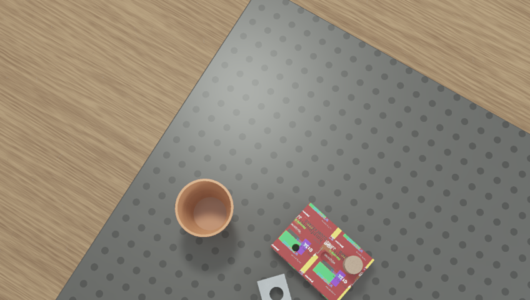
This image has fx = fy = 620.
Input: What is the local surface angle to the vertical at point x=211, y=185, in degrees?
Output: 9°
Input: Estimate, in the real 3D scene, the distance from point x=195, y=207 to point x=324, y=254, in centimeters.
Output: 20 cm
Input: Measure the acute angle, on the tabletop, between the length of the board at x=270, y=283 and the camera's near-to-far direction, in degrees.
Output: 13°
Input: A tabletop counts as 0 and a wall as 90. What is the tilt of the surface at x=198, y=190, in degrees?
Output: 82°
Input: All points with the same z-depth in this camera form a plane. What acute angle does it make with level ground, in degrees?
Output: 12°
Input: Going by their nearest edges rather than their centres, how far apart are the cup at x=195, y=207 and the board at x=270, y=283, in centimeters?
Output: 9 cm
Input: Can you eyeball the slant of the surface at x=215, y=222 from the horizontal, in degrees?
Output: 0°
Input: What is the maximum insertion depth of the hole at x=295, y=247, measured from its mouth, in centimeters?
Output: 2 cm
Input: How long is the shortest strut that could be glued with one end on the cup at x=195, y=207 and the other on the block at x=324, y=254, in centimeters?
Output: 7 cm
